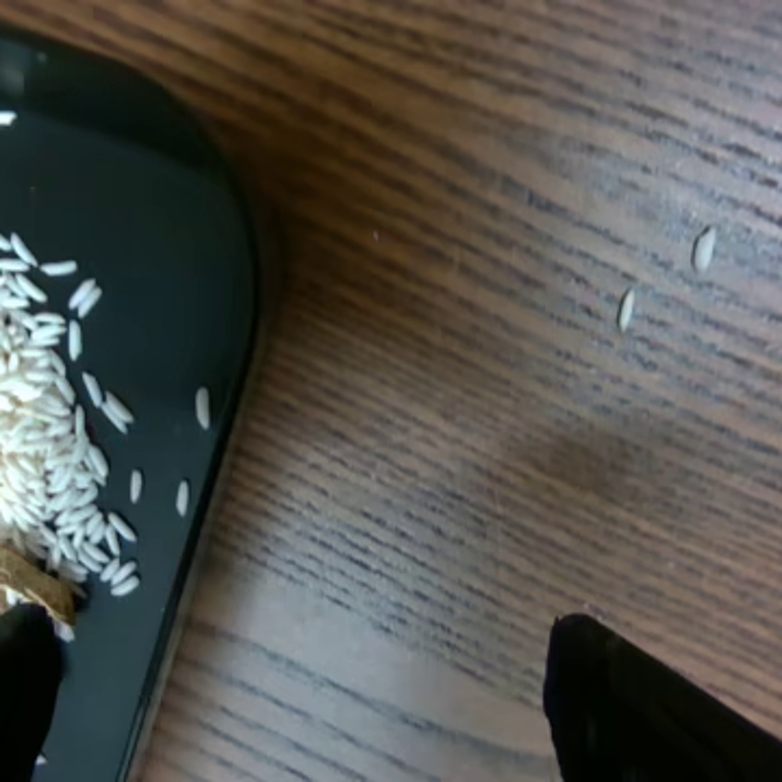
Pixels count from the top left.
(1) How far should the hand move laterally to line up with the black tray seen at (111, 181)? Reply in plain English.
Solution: The lateral move that lines the hand up with the black tray seen at (111, 181) is 0.032 m to the left.
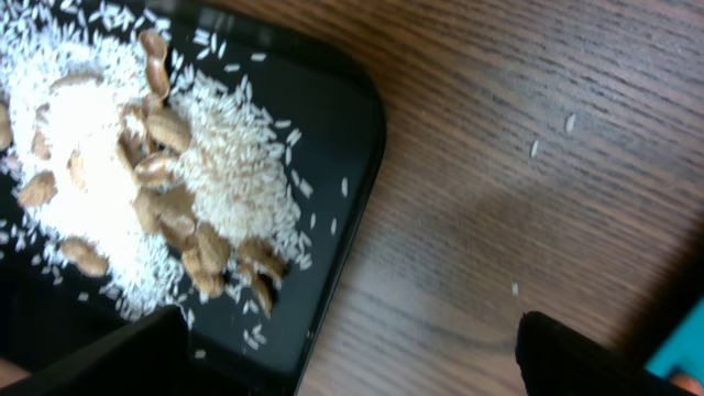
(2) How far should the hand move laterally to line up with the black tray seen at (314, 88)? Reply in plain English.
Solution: The lateral move that lines the hand up with the black tray seen at (314, 88) is 0.015 m to the left.
